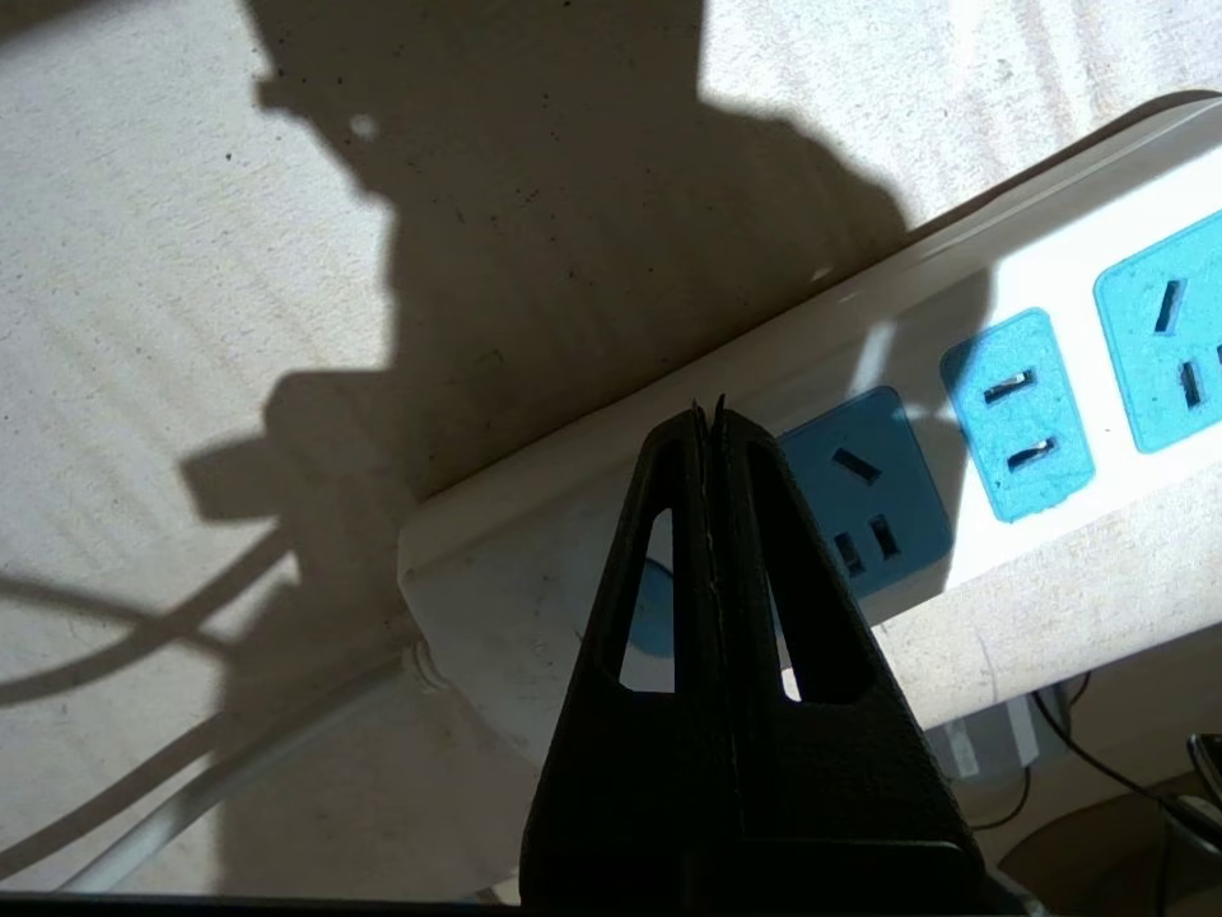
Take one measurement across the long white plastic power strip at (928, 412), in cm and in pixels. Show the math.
Physical span ≈ 5.6 cm
Opposite edges: (859, 274), (1003, 562)
Span in pixels = √((1003 − 859)² + (562 − 274)²) = 322 px
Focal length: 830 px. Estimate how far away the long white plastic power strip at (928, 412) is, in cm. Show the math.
Distance from the camera = focal length × physical span / span in pixels = 830 × 5.6 / 322 = 14.4 cm
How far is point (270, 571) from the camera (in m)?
0.156
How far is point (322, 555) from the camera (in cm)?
15.6
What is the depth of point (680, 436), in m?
0.122
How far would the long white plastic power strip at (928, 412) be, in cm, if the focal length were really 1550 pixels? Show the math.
Distance from the camera = focal length × physical span / span in pixels = 1550 × 5.6 / 322 = 27.0 cm
